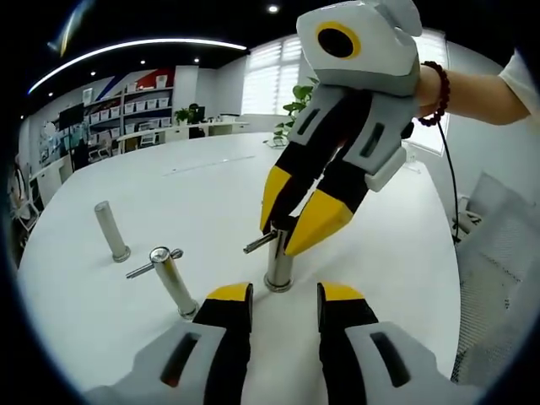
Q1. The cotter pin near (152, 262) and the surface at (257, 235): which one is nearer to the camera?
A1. the cotter pin near (152, 262)

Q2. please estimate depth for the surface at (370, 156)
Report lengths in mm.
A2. 89 mm

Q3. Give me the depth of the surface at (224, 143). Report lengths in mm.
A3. 780 mm

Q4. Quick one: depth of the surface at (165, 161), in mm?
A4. 464 mm

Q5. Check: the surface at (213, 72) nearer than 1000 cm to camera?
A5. yes

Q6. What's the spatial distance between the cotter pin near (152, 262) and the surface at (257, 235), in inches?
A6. 5.4 in

